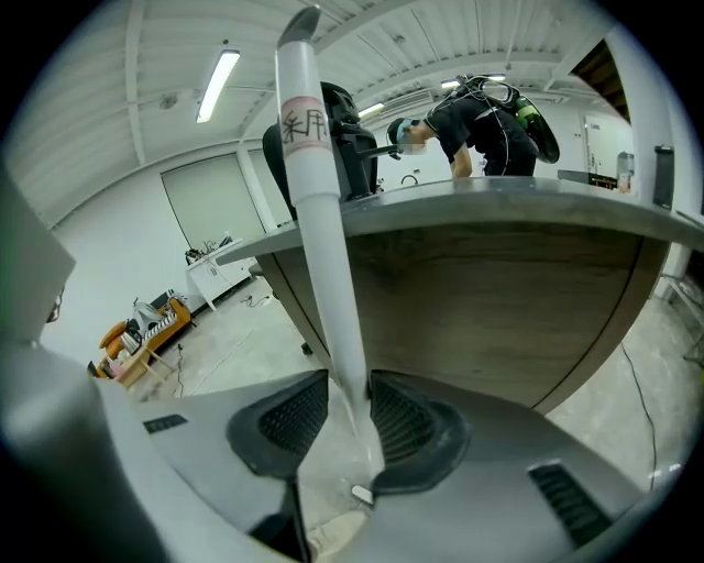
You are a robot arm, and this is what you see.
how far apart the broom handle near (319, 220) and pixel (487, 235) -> The distance is about 10.5cm.
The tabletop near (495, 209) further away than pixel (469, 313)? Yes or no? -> No
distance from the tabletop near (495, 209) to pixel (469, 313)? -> Estimated: 10.5cm.
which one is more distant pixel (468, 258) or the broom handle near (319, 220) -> Pixel (468, 258) is deeper.
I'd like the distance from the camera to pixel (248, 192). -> It's 277.0cm away.
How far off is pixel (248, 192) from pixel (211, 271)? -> Best guess: 181.9cm.
